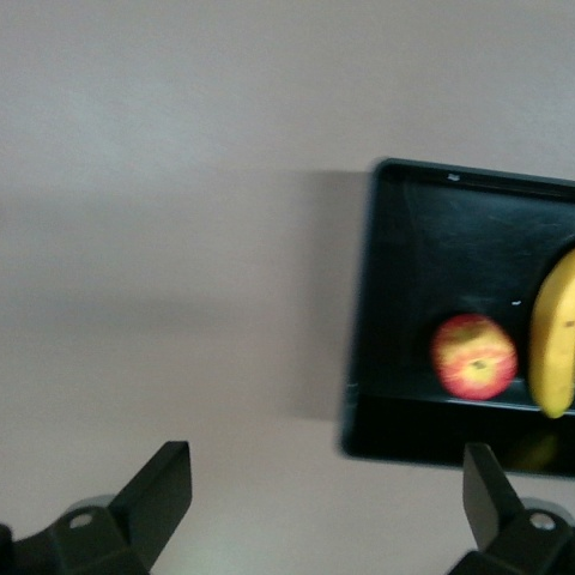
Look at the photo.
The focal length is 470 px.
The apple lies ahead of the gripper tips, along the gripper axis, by 23 cm.
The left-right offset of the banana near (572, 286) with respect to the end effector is 20 cm right.
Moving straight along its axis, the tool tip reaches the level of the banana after 25 cm.
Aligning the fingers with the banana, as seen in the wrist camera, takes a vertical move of 5 cm up.
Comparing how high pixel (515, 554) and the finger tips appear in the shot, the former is lower.
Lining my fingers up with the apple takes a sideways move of 11 cm right.
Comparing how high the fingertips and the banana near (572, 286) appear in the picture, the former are lower.
